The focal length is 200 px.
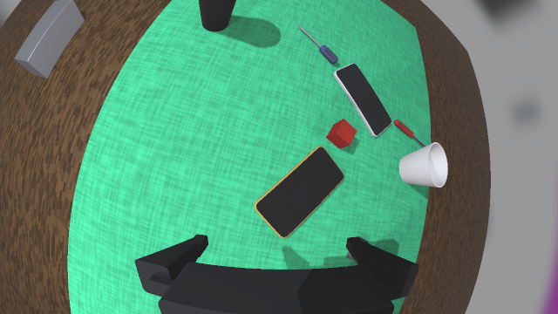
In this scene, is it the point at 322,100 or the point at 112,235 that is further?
the point at 322,100

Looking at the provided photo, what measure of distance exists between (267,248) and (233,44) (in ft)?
1.093

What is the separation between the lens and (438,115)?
1.974m

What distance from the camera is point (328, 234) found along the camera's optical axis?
30.8 cm

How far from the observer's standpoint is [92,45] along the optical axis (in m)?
0.968

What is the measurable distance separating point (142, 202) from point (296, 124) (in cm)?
25.9

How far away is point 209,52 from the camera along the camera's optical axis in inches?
11.66

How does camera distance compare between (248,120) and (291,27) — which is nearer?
(248,120)

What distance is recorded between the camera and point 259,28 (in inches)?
13.05

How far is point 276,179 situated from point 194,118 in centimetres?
15.0

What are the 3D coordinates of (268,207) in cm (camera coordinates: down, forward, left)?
(7.0, 27.9, 1.5)

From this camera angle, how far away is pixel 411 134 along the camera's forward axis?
390 mm

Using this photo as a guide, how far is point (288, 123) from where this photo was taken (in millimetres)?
316

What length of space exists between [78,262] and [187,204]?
0.232 meters

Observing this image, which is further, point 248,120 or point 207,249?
point 248,120

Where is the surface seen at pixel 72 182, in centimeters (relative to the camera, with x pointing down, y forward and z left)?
(16.8, 83.9, 134.5)

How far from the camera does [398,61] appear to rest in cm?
44.5
